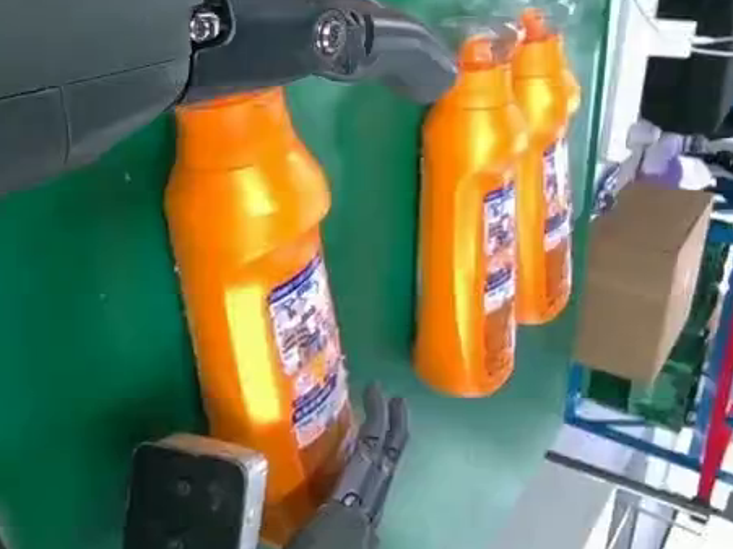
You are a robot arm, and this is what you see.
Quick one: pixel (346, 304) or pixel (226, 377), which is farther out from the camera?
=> pixel (346, 304)
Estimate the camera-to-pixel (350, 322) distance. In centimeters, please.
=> 51.2
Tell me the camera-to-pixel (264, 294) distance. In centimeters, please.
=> 32.9
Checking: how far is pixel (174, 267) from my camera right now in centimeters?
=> 35.0
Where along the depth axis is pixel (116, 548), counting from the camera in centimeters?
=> 36.3
